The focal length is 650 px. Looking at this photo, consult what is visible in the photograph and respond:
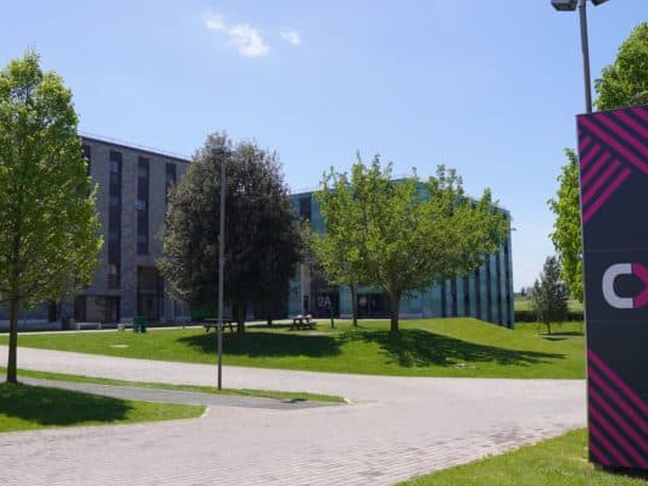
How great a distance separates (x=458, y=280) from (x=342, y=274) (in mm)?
33700

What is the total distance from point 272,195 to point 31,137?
2012 cm

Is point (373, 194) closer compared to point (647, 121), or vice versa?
point (647, 121)

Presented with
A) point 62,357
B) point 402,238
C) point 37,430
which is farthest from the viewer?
point 402,238

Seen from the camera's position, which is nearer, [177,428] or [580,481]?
[580,481]

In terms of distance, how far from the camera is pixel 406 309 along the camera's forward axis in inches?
2460

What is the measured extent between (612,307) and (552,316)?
206 ft

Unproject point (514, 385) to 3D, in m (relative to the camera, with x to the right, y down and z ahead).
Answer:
(6.66, 4.98, 22.76)

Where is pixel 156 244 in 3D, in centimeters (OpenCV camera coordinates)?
(-1707, 13, 6606)

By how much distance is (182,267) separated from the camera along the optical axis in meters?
36.2

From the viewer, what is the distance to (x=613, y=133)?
32.1 ft

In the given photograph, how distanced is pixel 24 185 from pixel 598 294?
14.9 metres

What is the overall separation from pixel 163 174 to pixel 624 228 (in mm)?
61816

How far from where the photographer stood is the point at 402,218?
36878mm

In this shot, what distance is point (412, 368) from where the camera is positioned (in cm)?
2832

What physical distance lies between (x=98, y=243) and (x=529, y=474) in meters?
14.4

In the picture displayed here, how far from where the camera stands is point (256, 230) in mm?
36128

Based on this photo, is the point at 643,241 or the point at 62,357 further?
the point at 62,357

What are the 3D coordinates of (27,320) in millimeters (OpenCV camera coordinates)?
(-25204, 6626, 55002)

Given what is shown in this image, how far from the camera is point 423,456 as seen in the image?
399 inches

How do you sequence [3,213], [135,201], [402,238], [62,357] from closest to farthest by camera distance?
1. [3,213]
2. [62,357]
3. [402,238]
4. [135,201]

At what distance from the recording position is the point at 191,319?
222 ft

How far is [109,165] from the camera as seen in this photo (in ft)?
201
